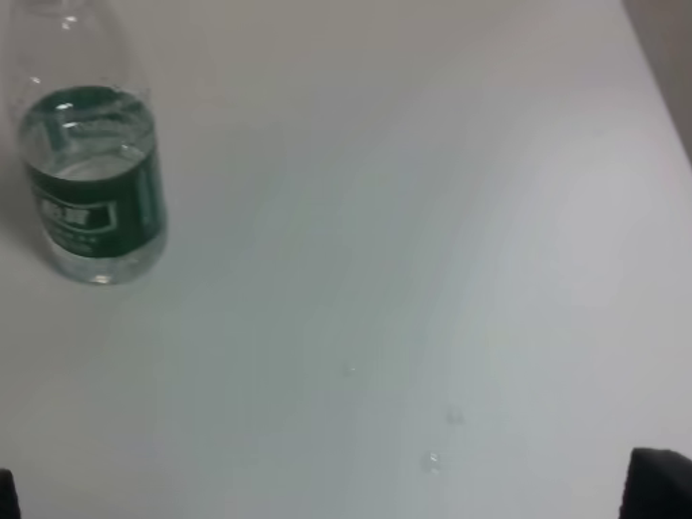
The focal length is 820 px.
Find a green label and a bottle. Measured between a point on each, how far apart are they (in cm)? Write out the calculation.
Green label: pixel (77, 128), depth ~ 34.3 cm
Bottle: pixel (75, 87), depth ~ 33.6 cm
Gap across the image ~ 1.5 cm
Depth gap = 34.3 - 33.6 = 0.7 cm
Distance = sqrt(gap across the image**2 + depth gap**2) = sqrt(1.5**2 + 0.7**2) = 1.7 cm
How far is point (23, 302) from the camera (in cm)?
40.5
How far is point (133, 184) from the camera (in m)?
0.368
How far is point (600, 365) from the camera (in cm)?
40.7
